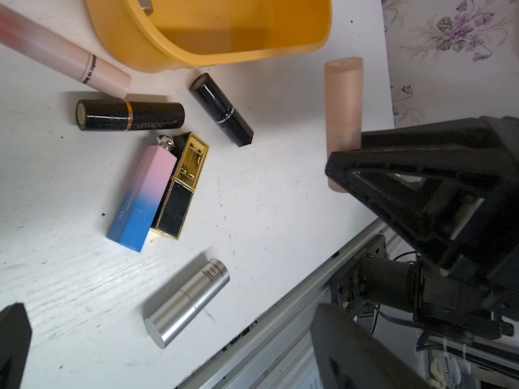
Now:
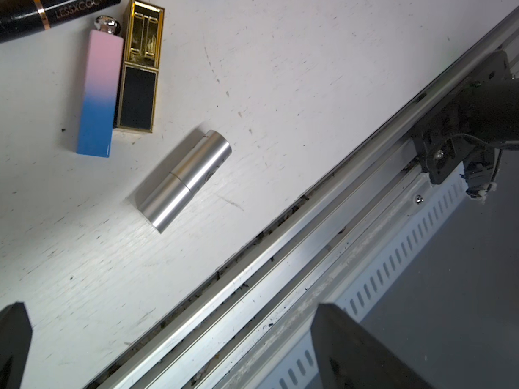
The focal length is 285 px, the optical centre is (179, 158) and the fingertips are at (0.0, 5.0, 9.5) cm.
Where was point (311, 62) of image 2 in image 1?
[279, 209]
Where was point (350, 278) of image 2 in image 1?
out of view
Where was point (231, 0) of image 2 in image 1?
[242, 149]
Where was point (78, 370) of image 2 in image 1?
out of view
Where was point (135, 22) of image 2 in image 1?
[188, 150]
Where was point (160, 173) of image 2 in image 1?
[172, 285]
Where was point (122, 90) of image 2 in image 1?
[167, 199]
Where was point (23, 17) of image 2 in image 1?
[115, 119]
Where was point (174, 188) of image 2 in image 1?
[182, 306]
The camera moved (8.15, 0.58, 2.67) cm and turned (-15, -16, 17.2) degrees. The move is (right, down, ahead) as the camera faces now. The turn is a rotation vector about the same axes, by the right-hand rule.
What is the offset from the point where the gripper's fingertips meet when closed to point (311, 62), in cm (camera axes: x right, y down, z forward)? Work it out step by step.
Match in image 1: (279, 209)
Lens distortion: small
Corrected for the turn = (279, 209) rotated by (15, 16, -17.2) degrees = (382, 86)
Parallax in x = 382 − 311 = 71 px
Pixels from centre = 382 − 179 = 203 px
Depth = (focal length × move right − pixels from centre × move ahead) ÷ parallax = (285 × 8.15 − 203 × 2.67) ÷ 71 = (2322.75 − 542.01) ÷ 71 = 1780.74 ÷ 71 = 25.1 cm
Right of the camera ≈ 11.6 cm
Down from the camera ≈ -7.9 cm
From the fingertips = (right, down, depth) − fingertips = (11.6, -7.9, 25.1) − (0.0, 5.0, 9.5) = (11.6, -12.9, 15.6) cm
If I closed now, would that point be between the fingertips? no
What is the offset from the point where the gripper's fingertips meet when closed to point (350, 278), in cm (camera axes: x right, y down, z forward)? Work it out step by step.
Match in image 1: out of view, so can't triangulate
Estimated depth ≈ 27.5 cm
Right of the camera ≈ 16.5 cm
Down from the camera ≈ 10.9 cm
From the fingertips = (right, down, depth) − fingertips = (16.5, 10.9, 27.5) − (0.0, 5.0, 9.5) = (16.5, 5.9, 18.0) cm
If I closed now, would that point be between the fingertips? no
